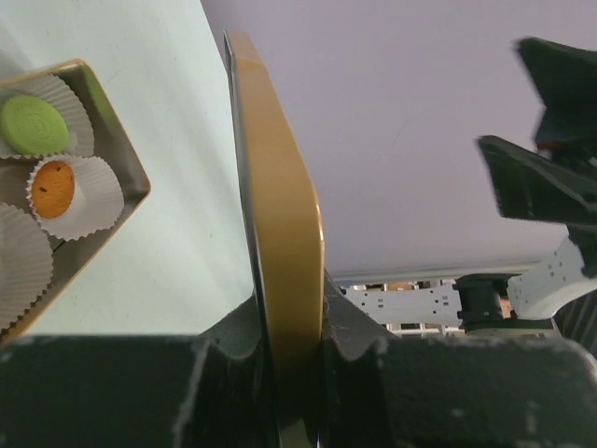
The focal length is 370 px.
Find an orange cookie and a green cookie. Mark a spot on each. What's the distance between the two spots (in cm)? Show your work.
Orange cookie: at (53, 185), depth ~ 25.9 cm
Green cookie: at (33, 124), depth ~ 25.8 cm
Difference in the image plane ~ 4.5 cm
Depth difference = 25.9 - 25.8 = 0.1 cm
Total distance = sqrt(difference in the image plane**2 + depth difference**2) = sqrt(4.5**2 + 0.1**2) = 4.5 cm
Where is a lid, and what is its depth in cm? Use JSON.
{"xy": [278, 215], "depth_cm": 6.6}
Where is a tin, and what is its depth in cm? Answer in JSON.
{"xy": [131, 177], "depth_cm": 31.8}
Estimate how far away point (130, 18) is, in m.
0.396
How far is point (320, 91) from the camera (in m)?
0.712
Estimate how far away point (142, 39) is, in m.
0.412
